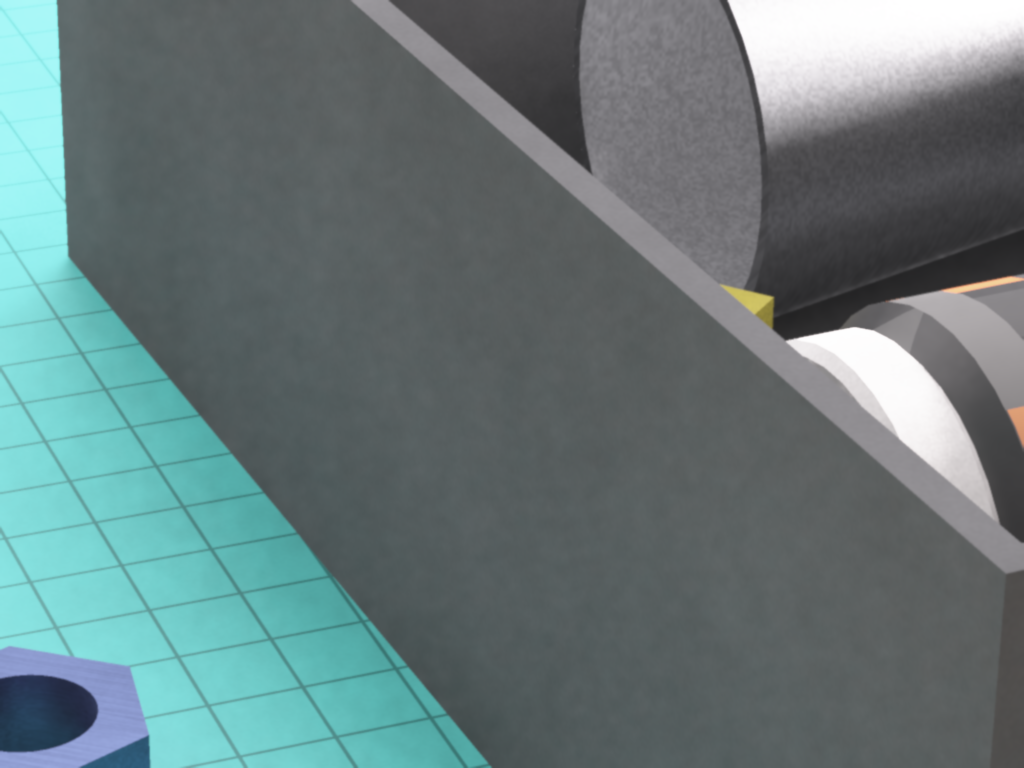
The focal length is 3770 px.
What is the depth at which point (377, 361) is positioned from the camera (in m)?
0.67

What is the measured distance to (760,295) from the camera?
2.421ft

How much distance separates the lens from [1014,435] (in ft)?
1.98

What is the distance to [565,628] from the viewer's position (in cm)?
61.2

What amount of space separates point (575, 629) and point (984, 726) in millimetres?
130

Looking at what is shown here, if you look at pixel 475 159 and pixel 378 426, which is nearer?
pixel 475 159

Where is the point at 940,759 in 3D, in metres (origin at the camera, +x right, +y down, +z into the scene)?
(0.057, 0.050, 0.501)

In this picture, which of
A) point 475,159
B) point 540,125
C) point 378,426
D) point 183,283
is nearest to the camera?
point 475,159

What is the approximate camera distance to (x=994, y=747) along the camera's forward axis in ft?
1.60

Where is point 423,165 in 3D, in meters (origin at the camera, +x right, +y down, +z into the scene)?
(-0.015, -0.037, 0.632)

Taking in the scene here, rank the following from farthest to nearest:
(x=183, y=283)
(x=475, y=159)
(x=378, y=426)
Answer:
(x=183, y=283) → (x=378, y=426) → (x=475, y=159)

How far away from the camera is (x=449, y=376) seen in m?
0.64

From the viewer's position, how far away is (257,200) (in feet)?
2.34

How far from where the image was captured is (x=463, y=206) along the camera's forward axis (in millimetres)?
619

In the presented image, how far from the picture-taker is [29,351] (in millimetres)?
795

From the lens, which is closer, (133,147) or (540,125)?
(133,147)

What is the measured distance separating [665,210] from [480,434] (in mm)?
202

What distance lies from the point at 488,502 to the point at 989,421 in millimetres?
86

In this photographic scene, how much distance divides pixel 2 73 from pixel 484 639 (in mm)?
331

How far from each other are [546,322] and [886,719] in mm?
109

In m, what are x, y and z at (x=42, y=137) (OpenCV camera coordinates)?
(-0.111, -0.058, 0.895)

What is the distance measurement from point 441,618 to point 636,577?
88mm
